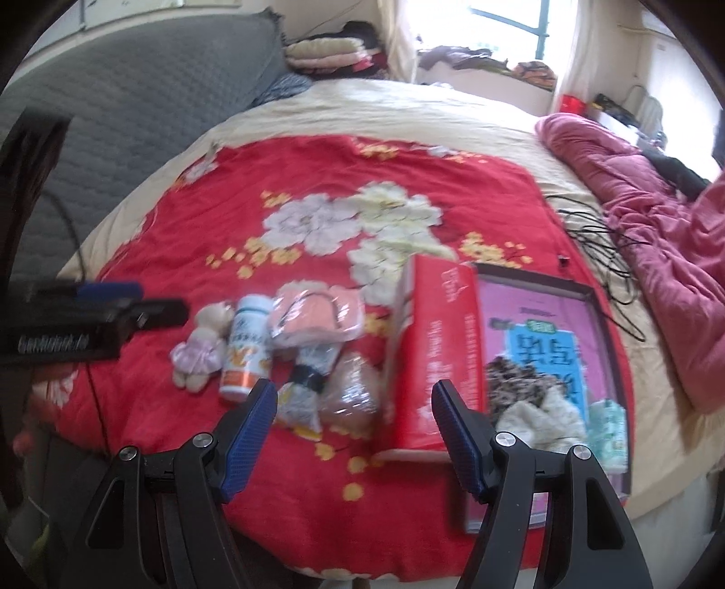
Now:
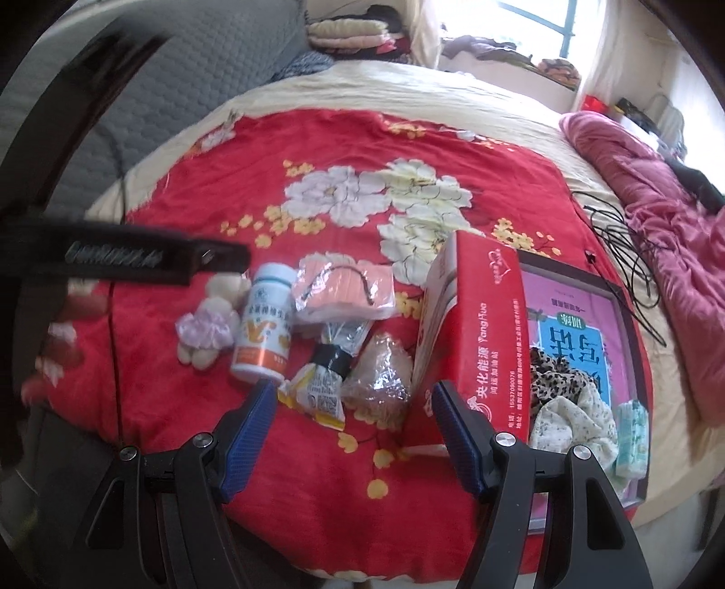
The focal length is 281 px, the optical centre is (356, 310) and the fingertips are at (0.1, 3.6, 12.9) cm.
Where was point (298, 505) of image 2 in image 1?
[284, 508]
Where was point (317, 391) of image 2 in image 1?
[295, 406]
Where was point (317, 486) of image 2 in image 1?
[299, 491]
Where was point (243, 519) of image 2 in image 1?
[235, 521]
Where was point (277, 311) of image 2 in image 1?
[256, 338]
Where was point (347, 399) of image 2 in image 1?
[321, 413]
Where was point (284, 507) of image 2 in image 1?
[271, 510]
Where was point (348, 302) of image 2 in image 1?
[319, 327]
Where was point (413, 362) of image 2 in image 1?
[381, 376]
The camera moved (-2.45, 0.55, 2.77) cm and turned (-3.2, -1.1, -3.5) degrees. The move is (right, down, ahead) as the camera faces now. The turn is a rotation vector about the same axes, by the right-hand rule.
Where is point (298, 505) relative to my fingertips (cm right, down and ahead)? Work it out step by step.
Match in image 1: (284, 508)
Lens distortion: too large to triangulate
Depth by eye ≈ 17.3 cm
Right of the camera ≈ -4.4 cm
Down from the camera ≈ 14.9 cm
From the fingertips = (right, down, depth) - fingertips = (-4.4, 14.9, 17.3) - (0.1, 3.6, 12.9) = (-4.5, 11.3, 4.4) cm
Between the fingers? no
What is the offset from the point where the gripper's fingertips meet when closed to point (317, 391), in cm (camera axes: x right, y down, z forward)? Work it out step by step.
Match in image 1: (295, 406)
Lens distortion: too large to triangulate
Depth by eye ≈ 21.4 cm
Right of the camera ≈ -3.1 cm
Down from the camera ≈ 6.4 cm
From the fingertips = (right, down, depth) - fingertips = (-3.1, 6.4, 21.4) - (0.1, 3.6, 12.9) = (-3.2, 2.8, 8.5) cm
Between the fingers? no
